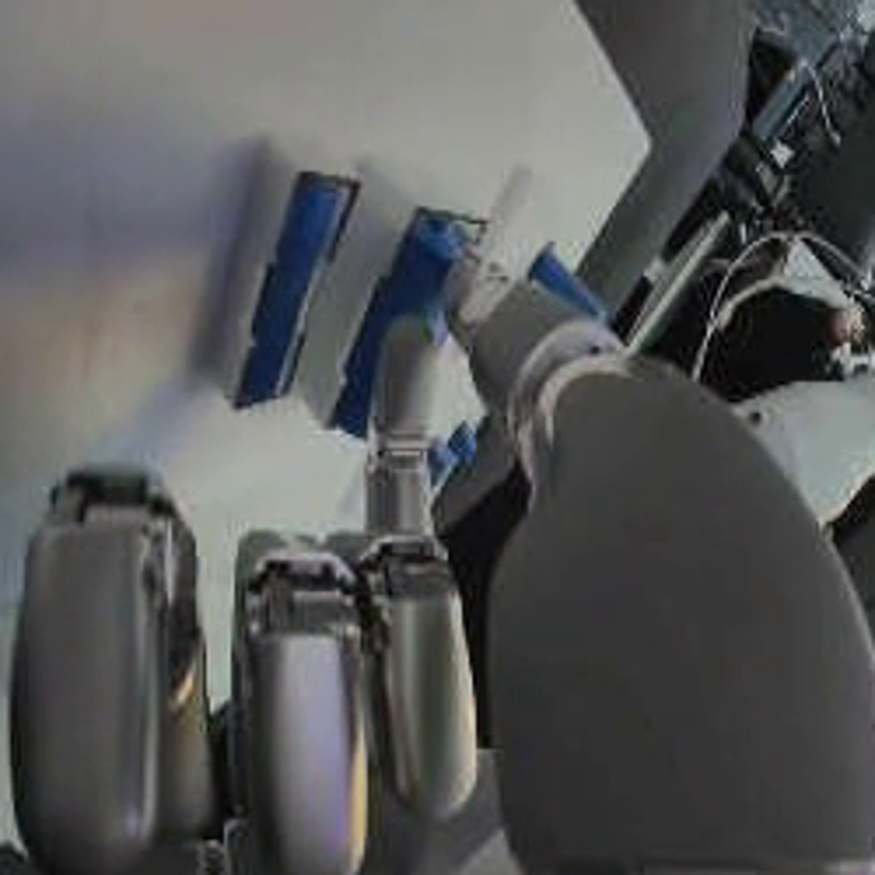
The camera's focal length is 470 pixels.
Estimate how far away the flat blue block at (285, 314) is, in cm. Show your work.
Physical size ≈ 5.2 cm
Opposite edges: (258, 400), (329, 176)
Apparent size = √((329 - 258)² + (400 - 176)²) = 235 px
Distance = focal length × physical size / apparent size = 470 × 5.2 / 235 = 10.4 cm
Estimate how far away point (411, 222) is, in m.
0.114
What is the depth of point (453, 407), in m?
0.286
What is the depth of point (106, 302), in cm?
7.6
